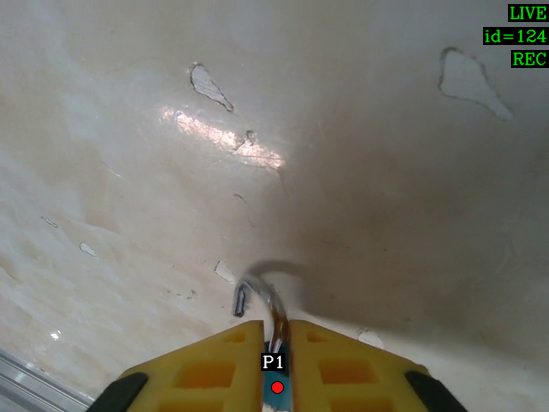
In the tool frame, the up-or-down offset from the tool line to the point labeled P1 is 13 mm down.
